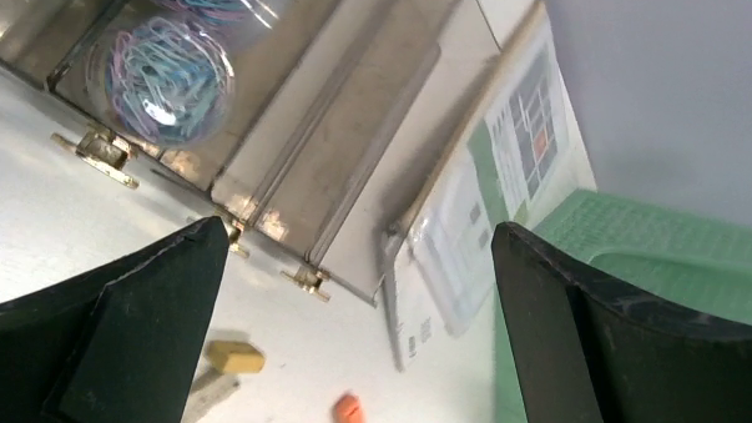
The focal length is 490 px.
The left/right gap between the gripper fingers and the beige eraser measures 0.088 m left.
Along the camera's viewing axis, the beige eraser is 0.314 m out.
